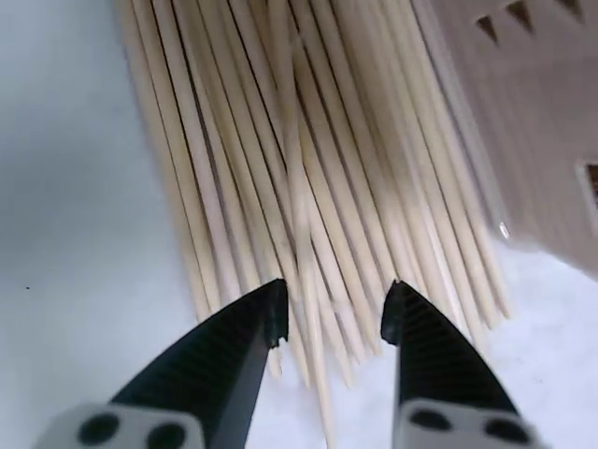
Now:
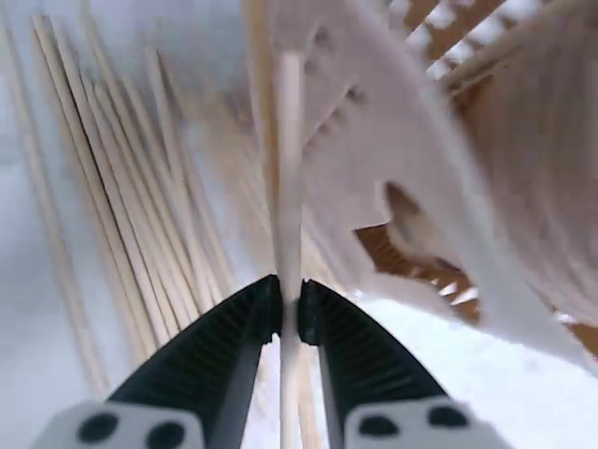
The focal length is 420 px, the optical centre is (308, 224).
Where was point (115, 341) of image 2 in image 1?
[166, 245]
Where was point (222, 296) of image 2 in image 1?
[316, 209]
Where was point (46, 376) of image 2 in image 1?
[76, 273]
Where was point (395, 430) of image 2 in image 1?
on the gripper
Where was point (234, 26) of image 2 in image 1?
out of view
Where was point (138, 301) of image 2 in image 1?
[201, 198]
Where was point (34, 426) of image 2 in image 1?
[60, 329]
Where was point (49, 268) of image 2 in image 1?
[80, 130]
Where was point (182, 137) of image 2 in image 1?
out of view
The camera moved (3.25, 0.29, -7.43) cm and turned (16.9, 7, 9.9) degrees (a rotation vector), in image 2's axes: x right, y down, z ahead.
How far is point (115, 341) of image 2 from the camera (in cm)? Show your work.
In image 1: (166, 245)
Lens distortion: small
Corrected for the turn = (166, 245) rotated by (-16.9, -7, -9.9) degrees = (111, 412)
Parallax in y = 412 - 341 = 71 px
Pixels from centre = 412 - 224 = 188 px
Depth = (focal length · move down - pixels from centre · move ahead) / parallax = (420 · 0.29 - 188 · (-7.43)) / 71 = (121.8 - (-1396.84)) / 71 = 1518.64 / 71 = 21.4 cm
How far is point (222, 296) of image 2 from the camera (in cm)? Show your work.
In image 1: (316, 209)
Lens distortion: small
Corrected for the turn = (316, 209) rotated by (-16.9, -7, -9.9) degrees = (272, 339)
Parallax in x = 272 - 222 = 50 px
Pixels from centre = 272 - 308 = -36 px
Depth = (focal length · move right - pixels from centre · move ahead) / parallax = (420 · 3.25 - (-36) · (-7.43)) / 50 = (1365 - 267.48) / 50 = 1097.52 / 50 = 22.0 cm
